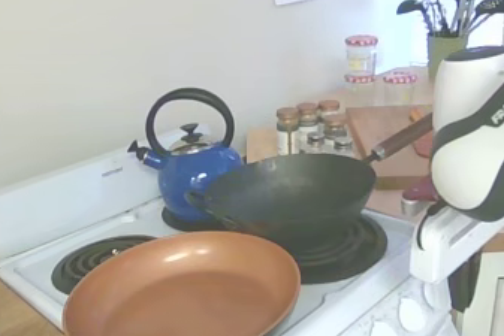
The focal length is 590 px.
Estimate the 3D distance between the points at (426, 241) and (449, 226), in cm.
3.1
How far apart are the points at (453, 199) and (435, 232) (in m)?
0.113
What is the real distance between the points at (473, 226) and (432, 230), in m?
0.082
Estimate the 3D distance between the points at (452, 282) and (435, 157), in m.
0.271
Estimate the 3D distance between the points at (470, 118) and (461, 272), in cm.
28.3
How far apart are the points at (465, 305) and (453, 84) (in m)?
0.310
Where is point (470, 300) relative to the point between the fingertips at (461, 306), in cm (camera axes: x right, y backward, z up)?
0.6, 1.4, 1.1
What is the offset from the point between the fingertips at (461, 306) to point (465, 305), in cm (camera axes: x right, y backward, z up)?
-0.1, 1.9, 0.6
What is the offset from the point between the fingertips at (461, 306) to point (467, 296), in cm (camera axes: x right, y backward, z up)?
-0.1, 2.4, 1.9
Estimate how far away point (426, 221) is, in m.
0.651
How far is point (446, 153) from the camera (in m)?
0.540
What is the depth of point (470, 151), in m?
0.519
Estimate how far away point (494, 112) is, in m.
0.495
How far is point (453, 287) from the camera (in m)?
0.759
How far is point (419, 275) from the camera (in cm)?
67.6
